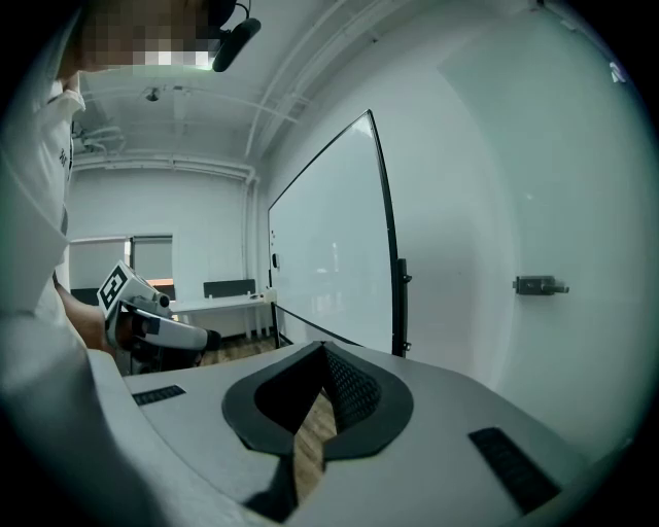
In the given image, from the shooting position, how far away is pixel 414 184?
78.7 cm

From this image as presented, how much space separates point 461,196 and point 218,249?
286.5 centimetres

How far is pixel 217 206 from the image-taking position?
2159mm

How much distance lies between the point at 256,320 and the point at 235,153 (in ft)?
9.644

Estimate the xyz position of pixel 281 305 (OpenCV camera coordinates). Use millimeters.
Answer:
(-374, 331, 1195)

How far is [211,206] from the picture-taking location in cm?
209.1

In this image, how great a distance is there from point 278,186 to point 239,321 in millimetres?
2279

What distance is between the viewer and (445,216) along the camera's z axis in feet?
2.198

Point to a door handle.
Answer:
(541, 284)

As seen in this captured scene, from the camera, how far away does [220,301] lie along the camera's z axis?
188.2 cm

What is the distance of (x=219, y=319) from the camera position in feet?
6.792

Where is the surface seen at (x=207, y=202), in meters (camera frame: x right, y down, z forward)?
(-1.950, -0.996, 2.047)

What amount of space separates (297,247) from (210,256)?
201.4 centimetres

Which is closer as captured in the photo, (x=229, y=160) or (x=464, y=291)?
(x=464, y=291)

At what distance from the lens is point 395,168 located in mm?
866

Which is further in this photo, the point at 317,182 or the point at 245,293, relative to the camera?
the point at 245,293

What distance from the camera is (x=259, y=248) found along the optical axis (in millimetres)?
2558
